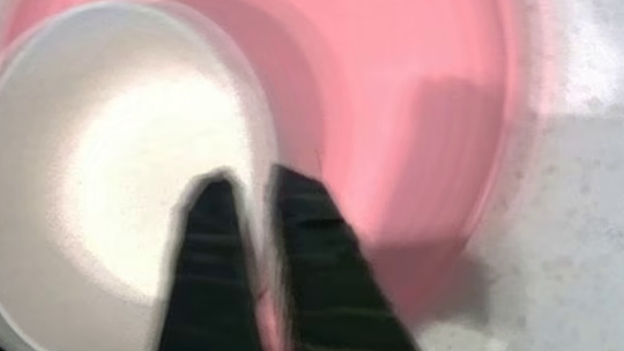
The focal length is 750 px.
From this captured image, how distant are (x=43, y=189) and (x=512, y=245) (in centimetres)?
15.5

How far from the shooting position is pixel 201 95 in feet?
0.846

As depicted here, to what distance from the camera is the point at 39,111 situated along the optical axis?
0.827 feet

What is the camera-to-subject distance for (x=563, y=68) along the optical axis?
234 millimetres

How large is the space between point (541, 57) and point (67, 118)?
6.06 inches

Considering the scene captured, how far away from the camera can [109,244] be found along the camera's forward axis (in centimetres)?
25.6

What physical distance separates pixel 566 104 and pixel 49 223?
0.169 metres

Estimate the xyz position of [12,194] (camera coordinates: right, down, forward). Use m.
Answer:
(-0.103, 0.006, 0.248)

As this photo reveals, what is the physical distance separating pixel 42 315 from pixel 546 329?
0.501 ft

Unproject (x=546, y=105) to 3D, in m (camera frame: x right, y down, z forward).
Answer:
(0.066, -0.020, 0.234)

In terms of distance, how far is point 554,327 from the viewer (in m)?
0.224

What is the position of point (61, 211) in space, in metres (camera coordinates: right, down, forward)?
(-0.089, 0.012, 0.258)

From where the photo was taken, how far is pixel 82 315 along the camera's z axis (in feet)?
0.783

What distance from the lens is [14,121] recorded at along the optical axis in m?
0.247

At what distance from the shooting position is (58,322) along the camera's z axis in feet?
0.766

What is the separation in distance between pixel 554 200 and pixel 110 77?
0.483 feet

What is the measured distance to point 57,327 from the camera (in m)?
0.231

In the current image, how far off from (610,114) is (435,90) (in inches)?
1.93
